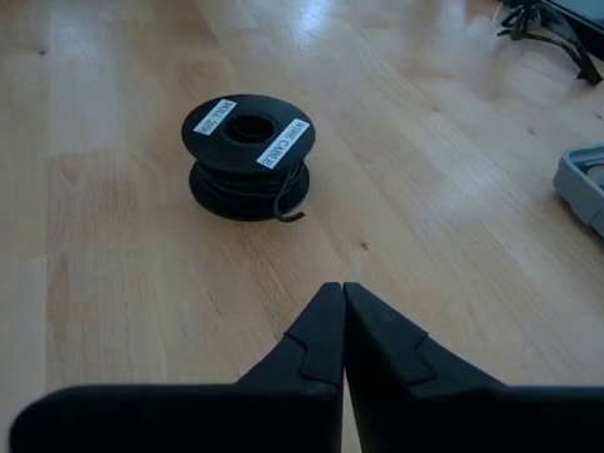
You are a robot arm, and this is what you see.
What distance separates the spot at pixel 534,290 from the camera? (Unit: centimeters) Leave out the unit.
19.6

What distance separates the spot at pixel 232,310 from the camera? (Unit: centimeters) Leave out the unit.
17.6

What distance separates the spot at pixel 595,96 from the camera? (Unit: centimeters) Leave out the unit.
33.6

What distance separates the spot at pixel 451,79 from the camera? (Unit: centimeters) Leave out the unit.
33.5

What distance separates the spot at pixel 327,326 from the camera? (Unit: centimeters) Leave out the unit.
7.7

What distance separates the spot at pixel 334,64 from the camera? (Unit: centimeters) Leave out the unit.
33.6

